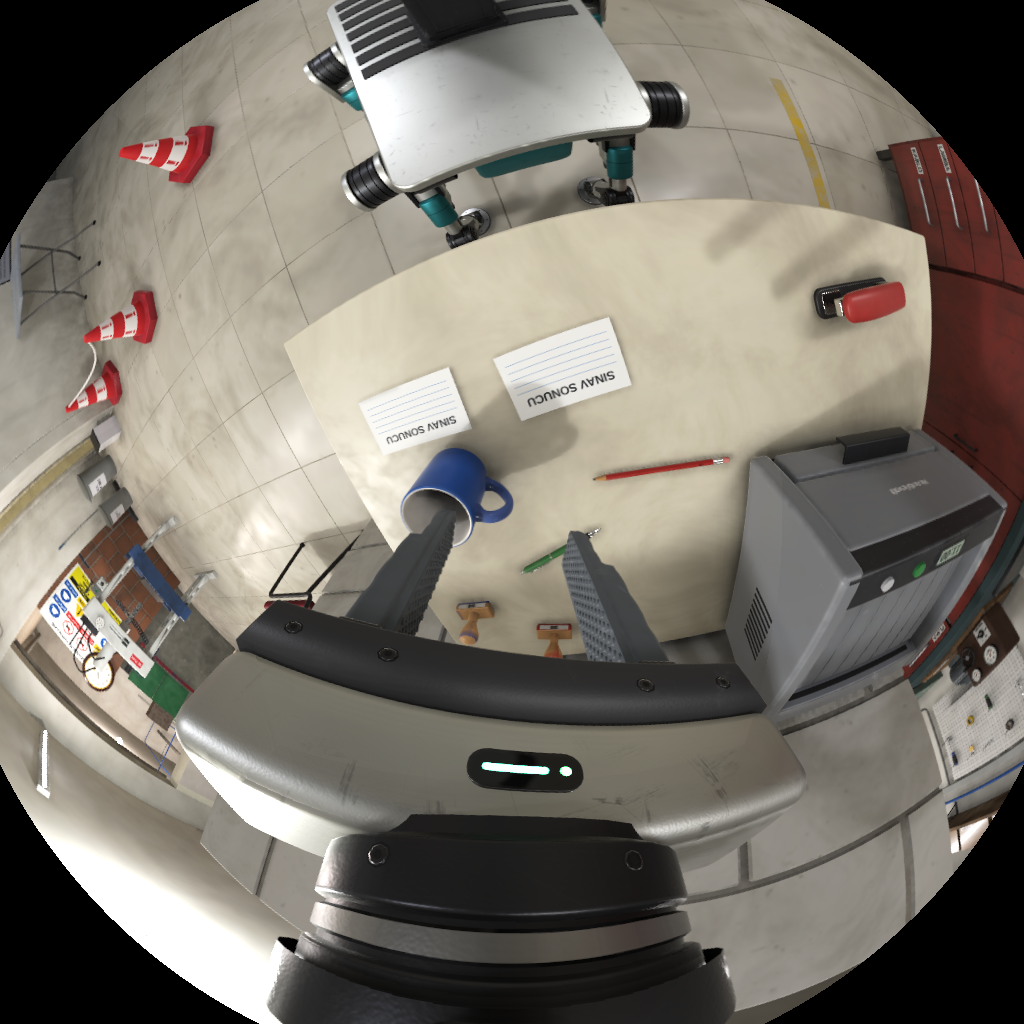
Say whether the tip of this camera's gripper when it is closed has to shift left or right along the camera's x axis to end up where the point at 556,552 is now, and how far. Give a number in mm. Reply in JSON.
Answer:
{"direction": "right", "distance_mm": 62}

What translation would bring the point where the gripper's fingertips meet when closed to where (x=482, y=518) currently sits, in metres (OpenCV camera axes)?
(-0.029, -0.010, 0.144)

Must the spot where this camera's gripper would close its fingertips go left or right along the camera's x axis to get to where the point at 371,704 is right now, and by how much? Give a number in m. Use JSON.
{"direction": "left", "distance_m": 0.024}

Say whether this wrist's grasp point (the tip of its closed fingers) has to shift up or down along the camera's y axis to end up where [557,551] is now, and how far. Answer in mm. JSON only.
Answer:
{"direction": "down", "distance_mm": 38}

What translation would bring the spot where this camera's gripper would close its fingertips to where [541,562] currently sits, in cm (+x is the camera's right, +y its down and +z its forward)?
(4.3, 5.5, 27.5)

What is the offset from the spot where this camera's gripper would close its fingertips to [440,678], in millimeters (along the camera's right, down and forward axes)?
(-13, 17, -144)

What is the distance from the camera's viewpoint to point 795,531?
0.259m

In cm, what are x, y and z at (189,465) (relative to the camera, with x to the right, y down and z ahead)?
(-208.4, -30.1, 151.6)

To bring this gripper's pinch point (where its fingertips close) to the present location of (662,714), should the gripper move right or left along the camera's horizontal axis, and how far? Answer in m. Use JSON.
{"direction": "right", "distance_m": 0.033}

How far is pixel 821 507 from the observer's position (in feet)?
0.798

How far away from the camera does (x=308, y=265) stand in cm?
87.9

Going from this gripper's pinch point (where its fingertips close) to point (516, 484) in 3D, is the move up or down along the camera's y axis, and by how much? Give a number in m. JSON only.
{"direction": "up", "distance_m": 0.050}

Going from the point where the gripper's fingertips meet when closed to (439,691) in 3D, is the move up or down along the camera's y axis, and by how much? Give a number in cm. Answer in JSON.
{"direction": "down", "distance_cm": 1.9}

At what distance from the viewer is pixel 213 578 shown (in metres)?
2.184

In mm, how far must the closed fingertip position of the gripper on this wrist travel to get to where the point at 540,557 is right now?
290

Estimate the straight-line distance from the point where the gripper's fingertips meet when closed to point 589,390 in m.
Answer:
0.214

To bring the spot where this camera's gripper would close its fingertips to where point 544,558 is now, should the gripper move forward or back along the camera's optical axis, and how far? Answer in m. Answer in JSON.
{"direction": "forward", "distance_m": 0.273}

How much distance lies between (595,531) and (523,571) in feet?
0.413

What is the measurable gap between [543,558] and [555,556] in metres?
0.019
